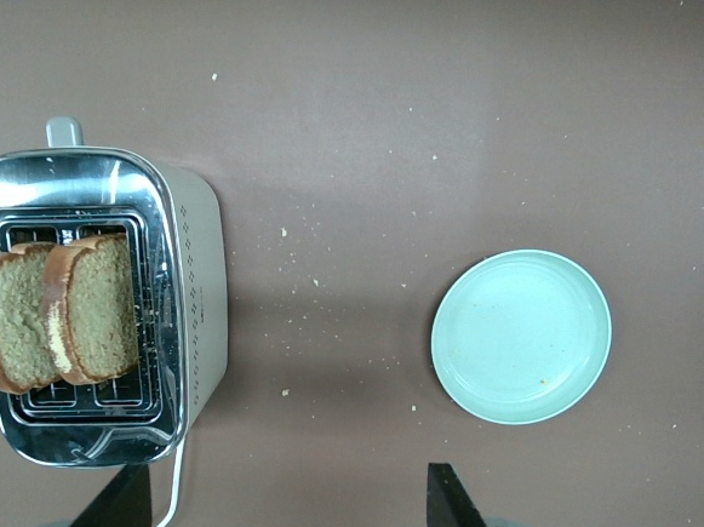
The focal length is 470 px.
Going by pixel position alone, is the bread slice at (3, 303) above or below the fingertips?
above

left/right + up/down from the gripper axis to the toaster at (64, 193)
left by 172 mm and up by 120 mm

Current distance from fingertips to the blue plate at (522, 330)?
approximately 436 mm

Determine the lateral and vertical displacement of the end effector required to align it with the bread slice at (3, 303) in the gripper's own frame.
left by 203 mm and up by 44 mm

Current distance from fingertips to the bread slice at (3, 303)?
approximately 258 mm

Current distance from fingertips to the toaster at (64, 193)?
approximately 276 mm

